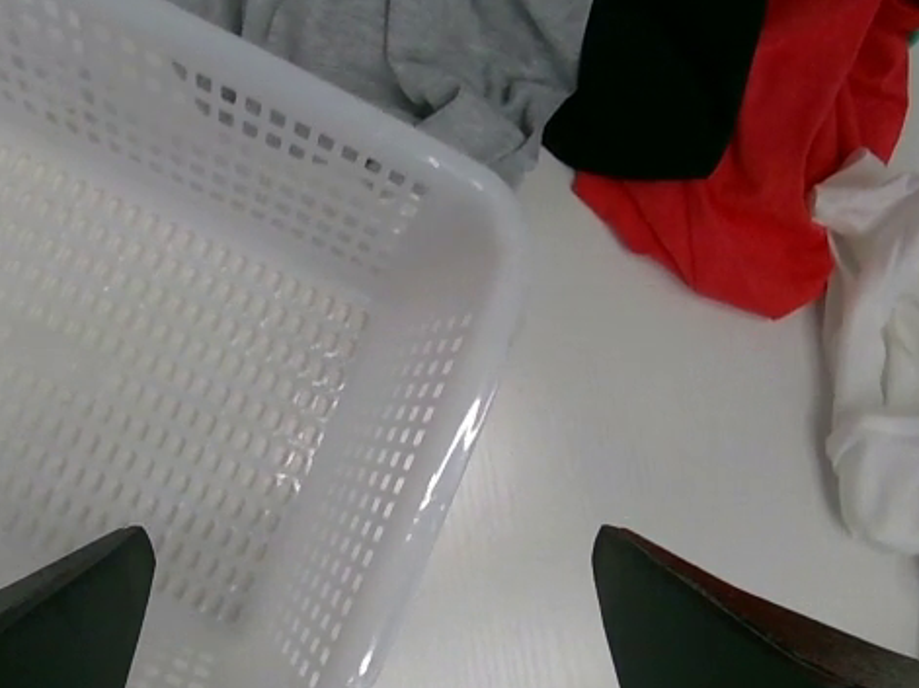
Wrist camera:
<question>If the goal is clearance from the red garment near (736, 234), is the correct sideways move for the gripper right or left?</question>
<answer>left</answer>
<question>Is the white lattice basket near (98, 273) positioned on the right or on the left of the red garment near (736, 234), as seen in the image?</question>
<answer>left</answer>
